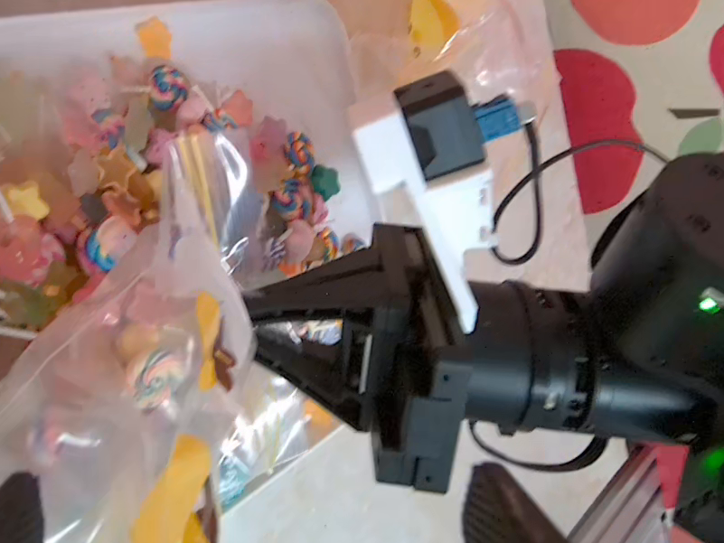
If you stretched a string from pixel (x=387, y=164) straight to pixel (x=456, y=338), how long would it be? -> 65mm
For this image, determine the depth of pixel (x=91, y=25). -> 286mm
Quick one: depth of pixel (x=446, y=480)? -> 257mm
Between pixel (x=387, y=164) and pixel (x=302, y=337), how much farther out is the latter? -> 57mm
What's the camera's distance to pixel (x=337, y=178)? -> 416mm
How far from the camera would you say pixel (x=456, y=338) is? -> 242mm
